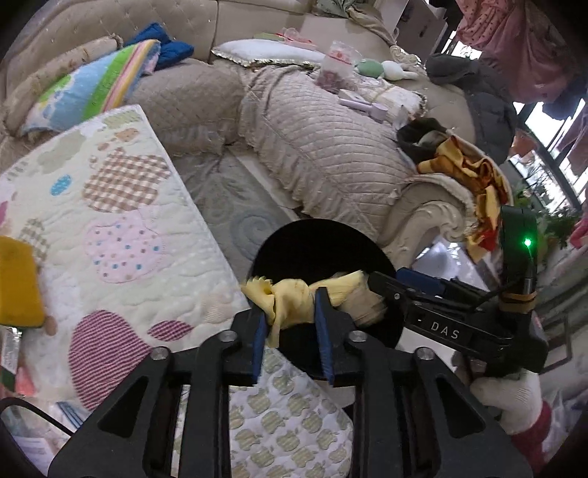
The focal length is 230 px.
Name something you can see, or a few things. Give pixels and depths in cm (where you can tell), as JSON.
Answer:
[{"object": "quilted table cover", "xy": [121, 228], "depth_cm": 19.4}, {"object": "black round trash bin", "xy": [312, 243], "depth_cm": 30.8}, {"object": "beige wad", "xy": [362, 307], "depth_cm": 23.2}, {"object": "yellow crumpled wrapper", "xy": [285, 298], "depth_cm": 11.5}, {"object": "yellow sponge", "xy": [17, 283]}]

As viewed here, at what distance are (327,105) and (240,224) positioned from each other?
566 millimetres

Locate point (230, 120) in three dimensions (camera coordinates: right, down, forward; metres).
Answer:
(-0.293, -0.582, 0.963)

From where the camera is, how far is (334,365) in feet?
0.221

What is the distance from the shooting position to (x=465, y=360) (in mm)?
126

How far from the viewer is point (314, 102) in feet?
2.468

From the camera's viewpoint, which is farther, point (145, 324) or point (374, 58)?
point (374, 58)

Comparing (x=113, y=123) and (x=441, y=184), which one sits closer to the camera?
(x=113, y=123)

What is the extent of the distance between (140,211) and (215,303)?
0.137 meters

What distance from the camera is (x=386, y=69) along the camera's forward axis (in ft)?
2.872

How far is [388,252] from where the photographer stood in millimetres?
686

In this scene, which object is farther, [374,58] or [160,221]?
[374,58]

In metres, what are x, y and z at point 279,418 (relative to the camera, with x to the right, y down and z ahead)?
(-0.010, 0.144, 0.142)

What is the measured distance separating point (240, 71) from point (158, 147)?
40.50 inches

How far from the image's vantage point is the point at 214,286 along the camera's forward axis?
7.71 inches

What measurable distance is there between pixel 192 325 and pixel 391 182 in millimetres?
634

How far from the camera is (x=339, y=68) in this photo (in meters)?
0.831

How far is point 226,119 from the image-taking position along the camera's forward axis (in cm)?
94.9
